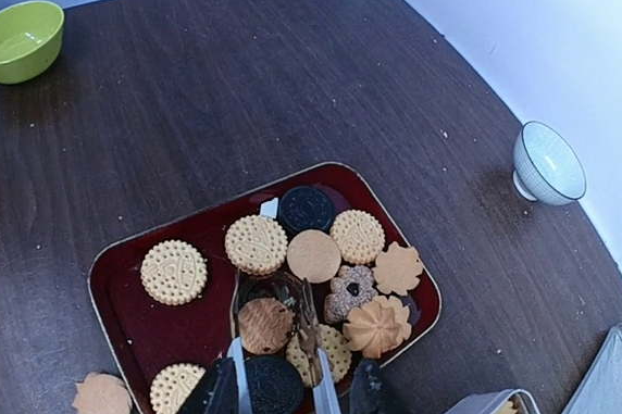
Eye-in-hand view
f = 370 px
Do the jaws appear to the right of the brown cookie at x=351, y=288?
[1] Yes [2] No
2
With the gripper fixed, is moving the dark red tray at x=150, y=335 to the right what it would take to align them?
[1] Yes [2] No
1
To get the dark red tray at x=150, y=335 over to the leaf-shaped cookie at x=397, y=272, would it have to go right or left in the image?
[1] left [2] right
2
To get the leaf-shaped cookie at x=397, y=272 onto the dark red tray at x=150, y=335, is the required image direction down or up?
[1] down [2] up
1
